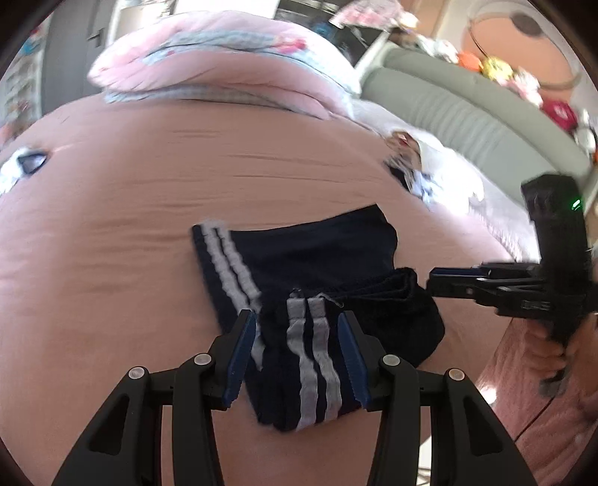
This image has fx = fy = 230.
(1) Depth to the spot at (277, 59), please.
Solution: About 49.3 centimetres
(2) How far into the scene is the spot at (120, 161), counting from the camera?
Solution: About 23.6 centimetres
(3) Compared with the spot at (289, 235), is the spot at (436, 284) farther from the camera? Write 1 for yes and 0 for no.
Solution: 0
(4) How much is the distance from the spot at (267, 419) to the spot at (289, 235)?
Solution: About 14.6 centimetres
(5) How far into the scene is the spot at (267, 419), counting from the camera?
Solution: About 10.3 centimetres
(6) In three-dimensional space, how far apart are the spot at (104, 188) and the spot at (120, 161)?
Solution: About 6.4 centimetres
